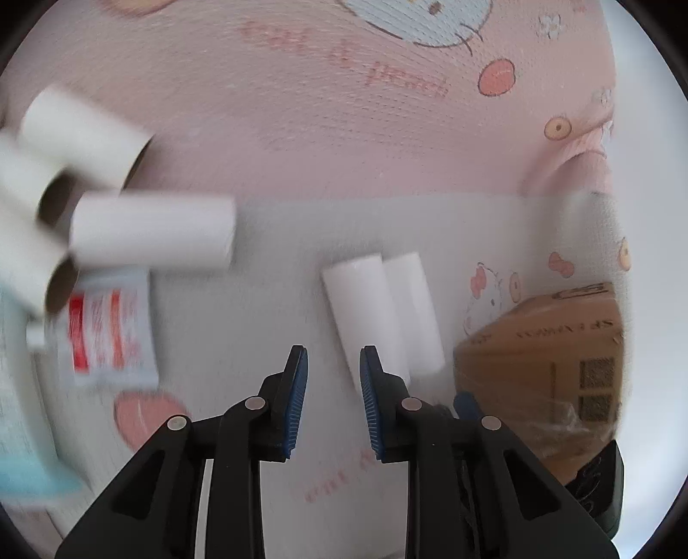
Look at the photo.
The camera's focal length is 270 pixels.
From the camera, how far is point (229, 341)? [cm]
16.7
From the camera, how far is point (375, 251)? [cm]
24.9
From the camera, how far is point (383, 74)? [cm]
18.7
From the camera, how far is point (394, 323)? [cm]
19.0
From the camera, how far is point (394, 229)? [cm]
26.8
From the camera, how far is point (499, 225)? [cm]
40.1
